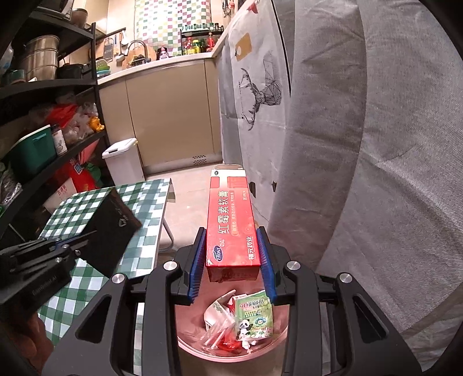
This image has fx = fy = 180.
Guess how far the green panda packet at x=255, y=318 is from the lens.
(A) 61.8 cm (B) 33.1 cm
(B)
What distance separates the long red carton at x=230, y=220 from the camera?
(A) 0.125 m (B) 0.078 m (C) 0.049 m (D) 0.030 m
(A)
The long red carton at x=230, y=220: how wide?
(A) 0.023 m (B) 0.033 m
(B)
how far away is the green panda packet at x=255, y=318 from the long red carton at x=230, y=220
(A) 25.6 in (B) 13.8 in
(B)
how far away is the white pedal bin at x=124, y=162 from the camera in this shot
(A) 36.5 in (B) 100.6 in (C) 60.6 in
(A)
